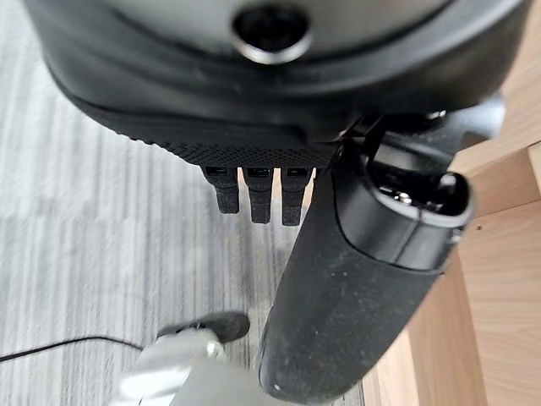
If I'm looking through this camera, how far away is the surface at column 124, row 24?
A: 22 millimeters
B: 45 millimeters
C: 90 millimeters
B
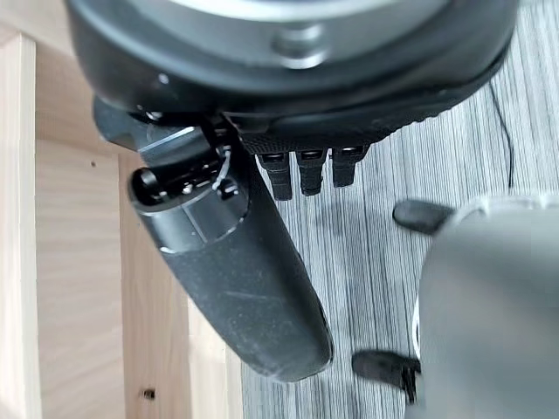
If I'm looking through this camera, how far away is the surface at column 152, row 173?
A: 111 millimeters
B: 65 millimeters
B
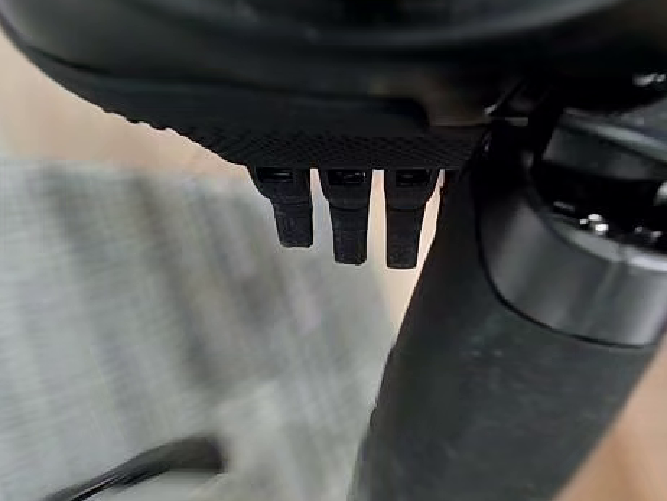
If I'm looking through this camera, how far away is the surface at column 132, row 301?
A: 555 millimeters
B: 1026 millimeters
A
